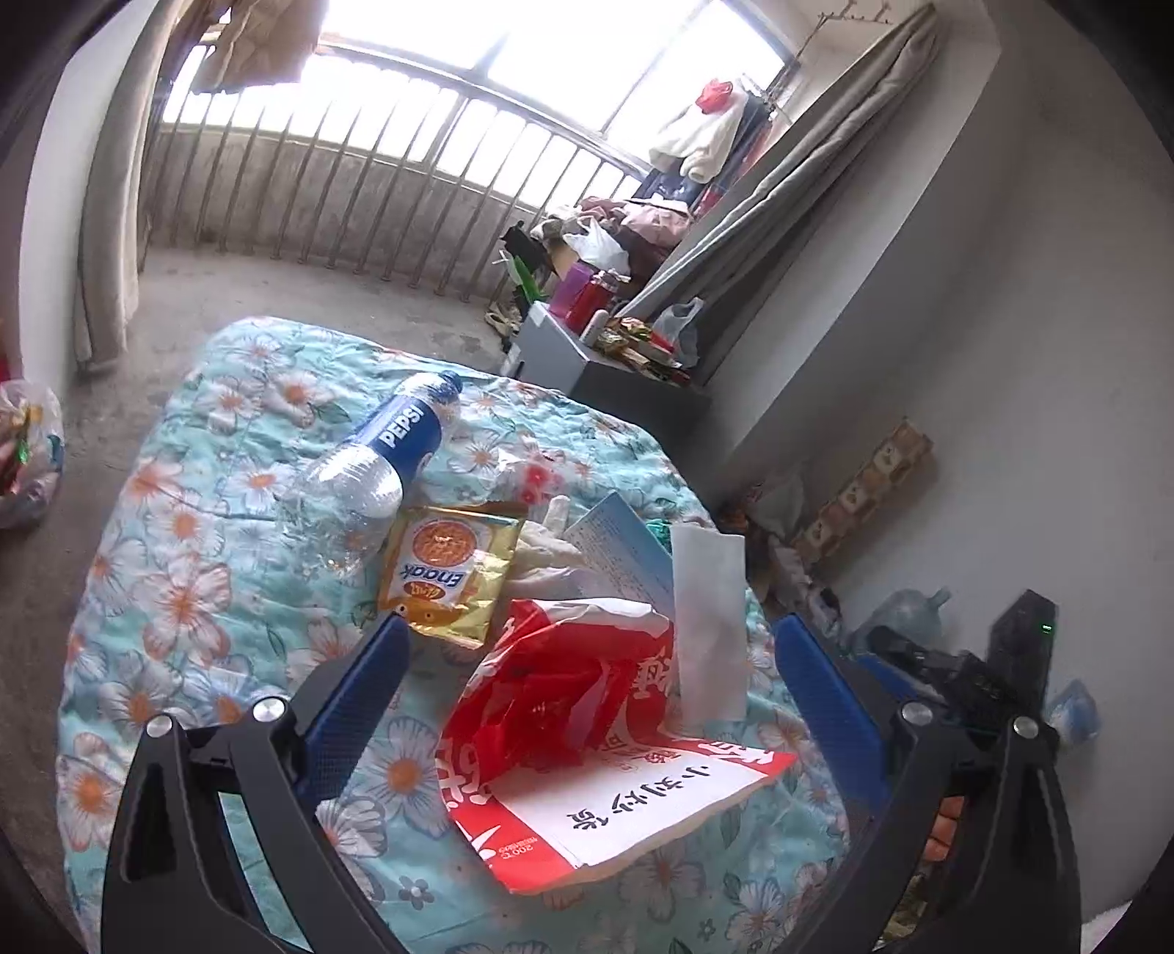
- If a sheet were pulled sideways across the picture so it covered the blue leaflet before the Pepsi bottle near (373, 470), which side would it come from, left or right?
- Right
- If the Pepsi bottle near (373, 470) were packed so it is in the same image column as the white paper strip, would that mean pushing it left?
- No
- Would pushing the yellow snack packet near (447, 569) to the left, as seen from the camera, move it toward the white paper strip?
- No
